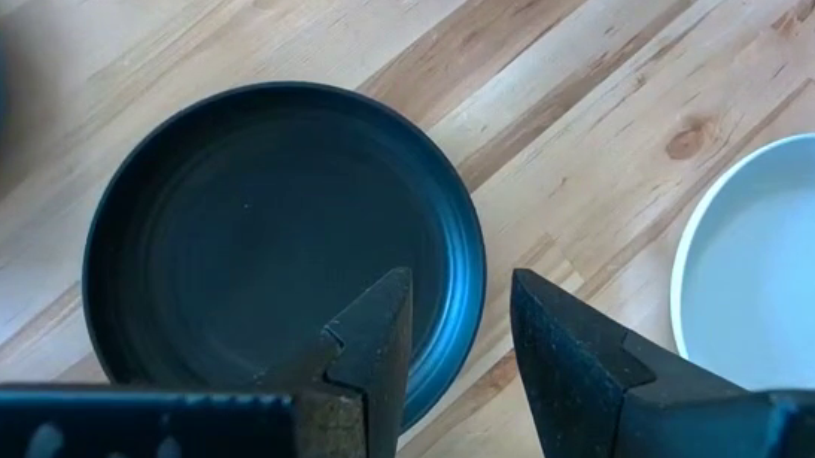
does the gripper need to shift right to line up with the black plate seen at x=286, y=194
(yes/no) no
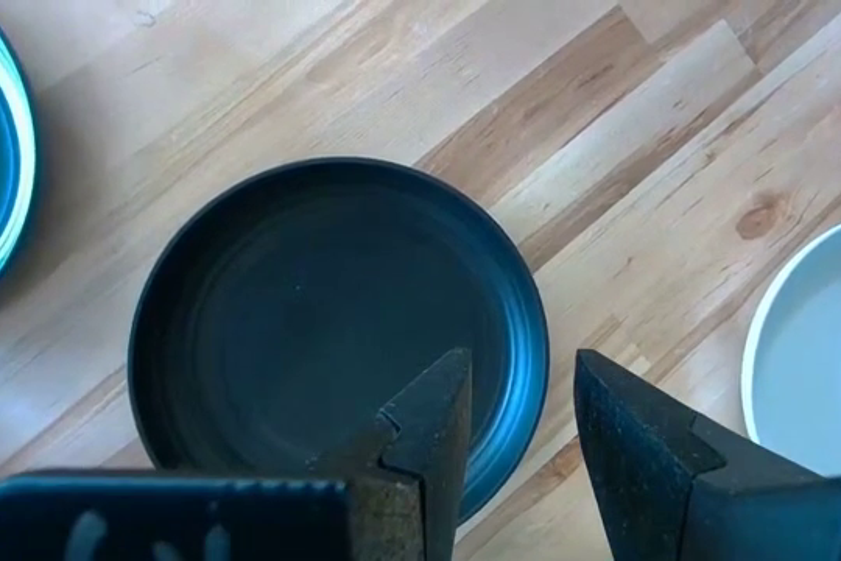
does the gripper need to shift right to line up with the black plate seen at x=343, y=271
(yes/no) no
